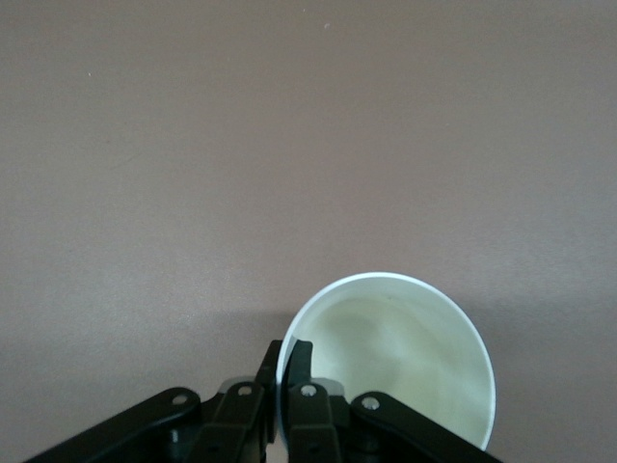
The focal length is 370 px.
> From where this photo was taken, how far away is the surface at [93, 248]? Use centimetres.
24.0 centimetres.
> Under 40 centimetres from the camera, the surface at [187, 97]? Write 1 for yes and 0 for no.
1
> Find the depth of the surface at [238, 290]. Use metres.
0.238 metres.
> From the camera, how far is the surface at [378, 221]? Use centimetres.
25.1 centimetres.
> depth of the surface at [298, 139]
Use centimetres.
26.1 centimetres.
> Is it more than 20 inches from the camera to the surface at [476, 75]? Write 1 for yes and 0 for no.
0
